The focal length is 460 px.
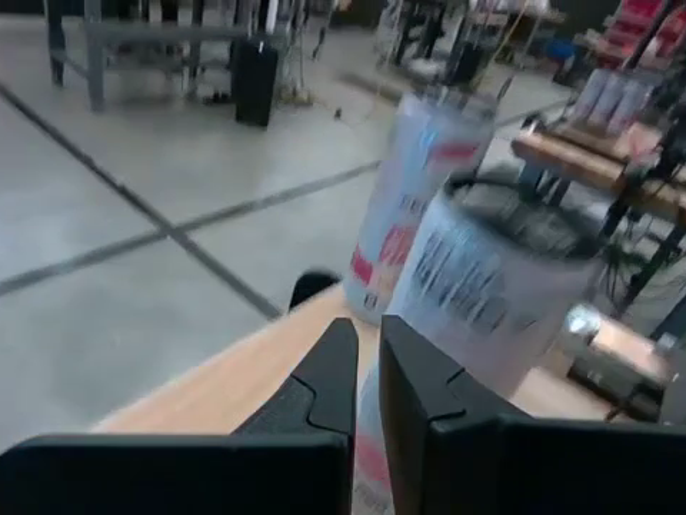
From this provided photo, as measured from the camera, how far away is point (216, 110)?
342.8cm

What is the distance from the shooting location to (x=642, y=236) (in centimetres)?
261.6

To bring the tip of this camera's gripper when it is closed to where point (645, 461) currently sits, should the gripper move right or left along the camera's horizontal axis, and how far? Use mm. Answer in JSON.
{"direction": "right", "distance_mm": 20}

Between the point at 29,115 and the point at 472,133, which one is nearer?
the point at 472,133

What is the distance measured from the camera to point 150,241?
6.483 ft

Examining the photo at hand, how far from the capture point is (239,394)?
25.4 cm

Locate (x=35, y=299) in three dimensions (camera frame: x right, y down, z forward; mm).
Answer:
(-1071, 146, 1537)

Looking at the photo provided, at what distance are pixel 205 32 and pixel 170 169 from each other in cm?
125.7

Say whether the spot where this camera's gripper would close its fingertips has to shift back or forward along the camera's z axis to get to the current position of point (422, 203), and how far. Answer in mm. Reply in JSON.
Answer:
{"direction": "forward", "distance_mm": 168}

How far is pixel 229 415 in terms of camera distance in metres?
0.24

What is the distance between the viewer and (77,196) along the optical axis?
6.931 feet

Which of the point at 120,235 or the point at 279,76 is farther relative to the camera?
the point at 279,76

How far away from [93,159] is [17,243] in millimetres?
830

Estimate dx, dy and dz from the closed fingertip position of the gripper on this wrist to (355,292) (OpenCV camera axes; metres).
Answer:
(0.004, 0.004, 0.214)

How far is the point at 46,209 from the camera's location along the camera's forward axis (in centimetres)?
196.7

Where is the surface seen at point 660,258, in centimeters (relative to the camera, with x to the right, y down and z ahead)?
(158.2, 0.4, 238.8)

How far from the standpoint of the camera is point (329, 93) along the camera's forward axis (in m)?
4.41

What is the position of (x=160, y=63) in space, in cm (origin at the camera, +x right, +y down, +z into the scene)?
(-128.2, -136.1, 317.8)

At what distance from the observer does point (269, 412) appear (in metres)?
0.06

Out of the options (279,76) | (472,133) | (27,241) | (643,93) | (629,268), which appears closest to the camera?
(472,133)

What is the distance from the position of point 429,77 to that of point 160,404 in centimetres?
546.6

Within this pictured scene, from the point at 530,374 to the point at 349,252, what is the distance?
6.512 ft

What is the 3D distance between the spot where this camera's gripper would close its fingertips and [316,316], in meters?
0.21

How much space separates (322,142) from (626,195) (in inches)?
93.11

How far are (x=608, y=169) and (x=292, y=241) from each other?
135.3 centimetres

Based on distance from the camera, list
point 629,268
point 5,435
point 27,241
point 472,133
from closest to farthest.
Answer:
point 472,133 < point 5,435 < point 27,241 < point 629,268

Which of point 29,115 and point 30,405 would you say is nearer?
point 30,405
